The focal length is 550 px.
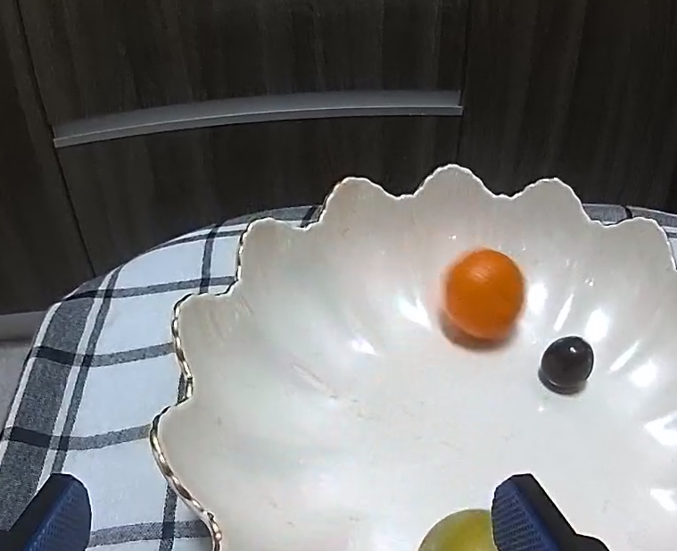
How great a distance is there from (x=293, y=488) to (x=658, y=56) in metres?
0.85

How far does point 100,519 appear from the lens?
205 millimetres

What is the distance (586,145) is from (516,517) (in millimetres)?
846

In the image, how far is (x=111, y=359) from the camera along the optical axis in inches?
10.94

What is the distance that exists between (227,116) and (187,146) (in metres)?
0.07

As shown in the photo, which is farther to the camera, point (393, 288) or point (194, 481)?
point (393, 288)

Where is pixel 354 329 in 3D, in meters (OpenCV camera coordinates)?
(0.008, 0.028, 0.283)

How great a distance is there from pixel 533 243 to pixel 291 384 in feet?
0.53

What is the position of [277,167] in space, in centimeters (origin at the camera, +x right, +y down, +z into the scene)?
(-8.6, -15.8, 78.3)

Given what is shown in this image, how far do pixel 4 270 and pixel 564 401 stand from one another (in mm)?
896

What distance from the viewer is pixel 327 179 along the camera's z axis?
805mm

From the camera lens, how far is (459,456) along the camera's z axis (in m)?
0.23

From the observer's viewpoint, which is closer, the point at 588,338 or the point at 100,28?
the point at 588,338

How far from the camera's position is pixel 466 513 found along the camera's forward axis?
0.17m

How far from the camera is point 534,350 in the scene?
0.29 metres

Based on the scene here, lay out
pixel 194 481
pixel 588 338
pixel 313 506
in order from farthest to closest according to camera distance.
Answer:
pixel 588 338 → pixel 313 506 → pixel 194 481

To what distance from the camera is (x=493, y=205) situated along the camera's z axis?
30.9cm

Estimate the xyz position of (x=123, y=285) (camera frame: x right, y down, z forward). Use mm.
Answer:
(-134, 5, 325)

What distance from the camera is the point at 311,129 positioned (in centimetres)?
75.2

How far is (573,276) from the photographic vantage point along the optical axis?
0.30m

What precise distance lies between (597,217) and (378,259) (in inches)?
8.18

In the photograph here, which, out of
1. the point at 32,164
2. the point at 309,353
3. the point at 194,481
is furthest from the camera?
the point at 32,164

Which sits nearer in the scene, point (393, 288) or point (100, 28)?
point (393, 288)
